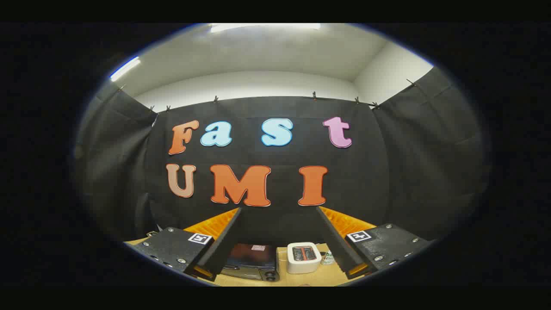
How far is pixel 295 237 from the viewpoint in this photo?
0.689 meters

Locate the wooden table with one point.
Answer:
[301, 279]

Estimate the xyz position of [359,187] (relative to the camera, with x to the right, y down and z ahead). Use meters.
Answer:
(0.479, 0.184, 0.737)

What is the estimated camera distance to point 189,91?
4.303 feet

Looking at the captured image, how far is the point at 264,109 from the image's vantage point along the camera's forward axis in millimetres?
812

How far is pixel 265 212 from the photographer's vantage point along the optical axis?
27.79 inches

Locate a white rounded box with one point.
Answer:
(303, 256)

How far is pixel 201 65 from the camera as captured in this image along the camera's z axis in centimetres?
119.7

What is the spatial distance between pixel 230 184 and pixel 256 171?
165 millimetres

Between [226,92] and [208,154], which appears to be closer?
[208,154]

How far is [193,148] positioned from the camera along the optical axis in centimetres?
76.6

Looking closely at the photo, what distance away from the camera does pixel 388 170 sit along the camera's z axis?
2.490ft

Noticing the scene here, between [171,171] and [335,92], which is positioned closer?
[171,171]

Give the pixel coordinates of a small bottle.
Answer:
[328,257]

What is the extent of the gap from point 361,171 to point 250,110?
80.6 cm

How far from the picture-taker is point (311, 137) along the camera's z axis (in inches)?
30.92

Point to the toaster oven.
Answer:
[252,261]

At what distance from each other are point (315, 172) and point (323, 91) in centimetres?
138.2

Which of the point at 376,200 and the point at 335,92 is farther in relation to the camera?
the point at 335,92

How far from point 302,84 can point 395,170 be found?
150.6 centimetres

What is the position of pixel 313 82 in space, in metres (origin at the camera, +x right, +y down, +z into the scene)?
(0.443, -1.181, 1.539)
